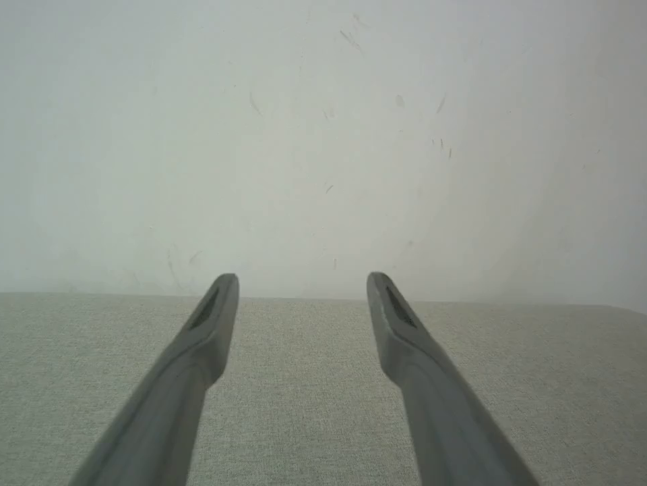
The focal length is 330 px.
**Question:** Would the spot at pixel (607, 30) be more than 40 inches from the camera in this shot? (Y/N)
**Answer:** N.

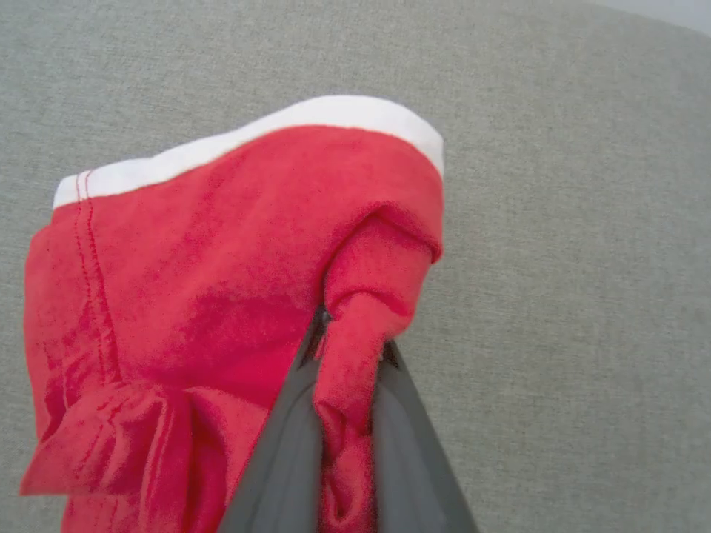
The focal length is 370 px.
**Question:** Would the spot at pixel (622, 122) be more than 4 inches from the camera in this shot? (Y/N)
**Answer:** Y.

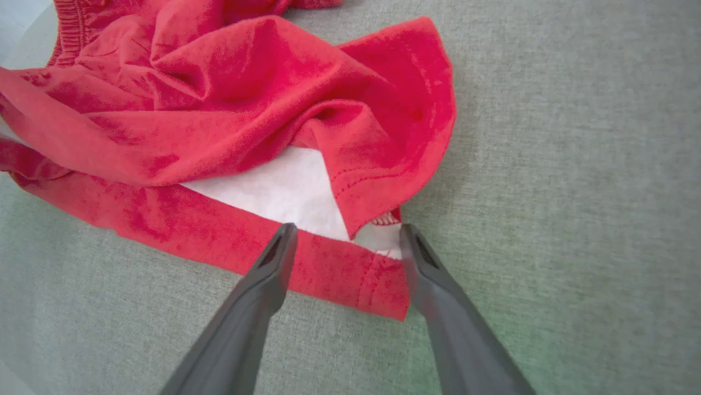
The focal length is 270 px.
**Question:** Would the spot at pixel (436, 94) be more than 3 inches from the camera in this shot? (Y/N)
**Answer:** Y.

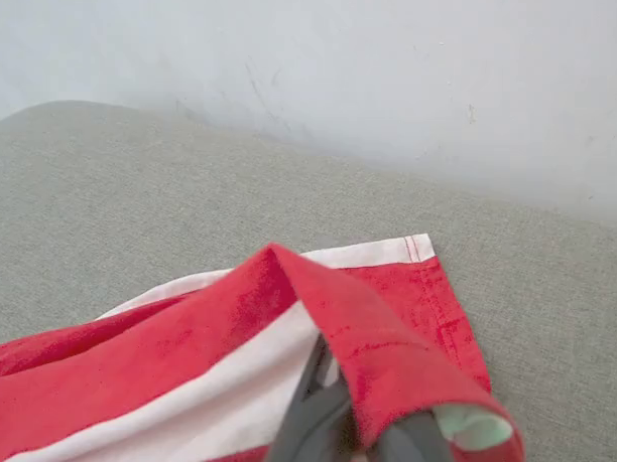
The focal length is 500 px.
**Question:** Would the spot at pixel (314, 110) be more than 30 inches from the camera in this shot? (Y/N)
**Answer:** N.

